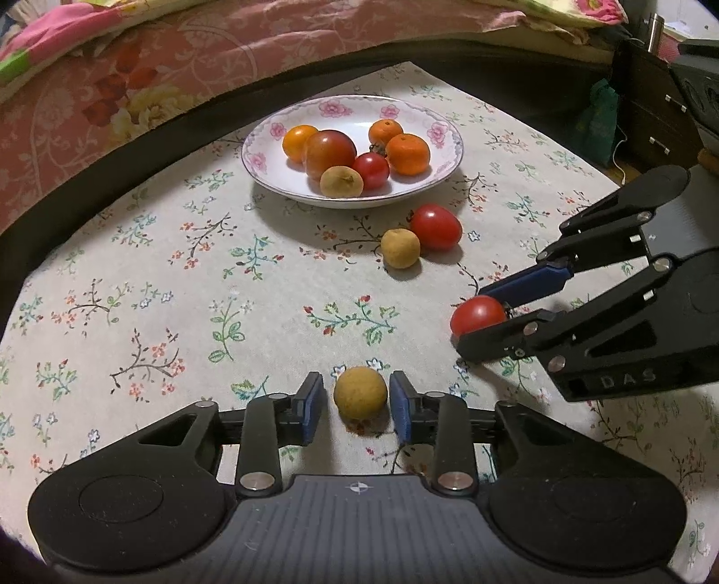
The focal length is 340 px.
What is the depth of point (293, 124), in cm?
28.9
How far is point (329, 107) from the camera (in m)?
0.30
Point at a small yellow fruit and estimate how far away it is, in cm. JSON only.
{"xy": [360, 393], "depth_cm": 14.6}
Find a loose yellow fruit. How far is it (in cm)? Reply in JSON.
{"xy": [400, 248], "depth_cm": 20.0}
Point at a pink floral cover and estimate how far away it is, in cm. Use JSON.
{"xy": [135, 68], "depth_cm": 20.0}
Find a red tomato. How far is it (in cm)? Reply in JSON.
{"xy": [436, 227], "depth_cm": 20.6}
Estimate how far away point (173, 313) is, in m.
0.19
